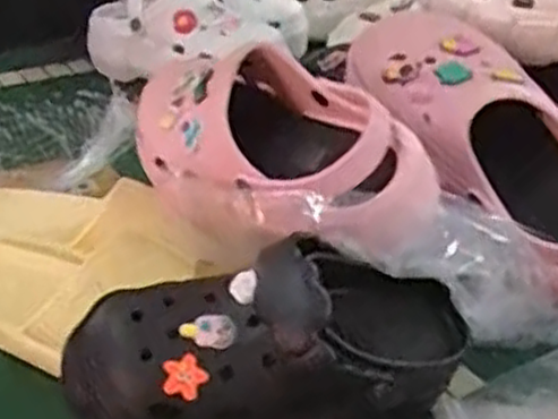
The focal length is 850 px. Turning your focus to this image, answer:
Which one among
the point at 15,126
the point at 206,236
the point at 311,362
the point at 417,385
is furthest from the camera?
the point at 15,126

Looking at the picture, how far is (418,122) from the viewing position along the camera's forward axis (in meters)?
0.63

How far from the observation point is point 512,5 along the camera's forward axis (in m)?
0.70

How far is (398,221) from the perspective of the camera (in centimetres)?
54.8

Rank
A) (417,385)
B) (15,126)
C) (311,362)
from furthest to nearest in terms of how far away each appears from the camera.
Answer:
(15,126)
(417,385)
(311,362)

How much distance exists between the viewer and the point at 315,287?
0.48 metres

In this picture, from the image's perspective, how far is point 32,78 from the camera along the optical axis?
104.9 centimetres

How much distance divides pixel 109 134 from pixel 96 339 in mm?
421

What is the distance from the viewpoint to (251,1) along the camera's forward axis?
1077 mm

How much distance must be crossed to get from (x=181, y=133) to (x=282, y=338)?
215 mm

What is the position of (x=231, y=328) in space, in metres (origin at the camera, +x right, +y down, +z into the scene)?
(-0.027, 0.069, 0.487)

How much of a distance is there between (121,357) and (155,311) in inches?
1.33

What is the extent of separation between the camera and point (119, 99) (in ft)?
3.17

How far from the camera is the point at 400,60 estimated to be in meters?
0.67

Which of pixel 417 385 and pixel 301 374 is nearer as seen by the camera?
pixel 301 374

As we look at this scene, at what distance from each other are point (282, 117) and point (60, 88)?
44.2 cm

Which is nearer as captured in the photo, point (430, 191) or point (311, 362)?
point (311, 362)

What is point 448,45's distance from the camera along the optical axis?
0.67m

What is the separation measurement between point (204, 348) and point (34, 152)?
46.6 centimetres

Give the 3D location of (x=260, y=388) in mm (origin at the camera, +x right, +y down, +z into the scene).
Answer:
(-10, 102, 480)

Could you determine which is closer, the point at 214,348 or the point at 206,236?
the point at 214,348

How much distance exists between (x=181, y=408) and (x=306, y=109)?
244 mm

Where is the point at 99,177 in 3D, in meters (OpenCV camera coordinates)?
(-0.180, -0.033, 0.844)
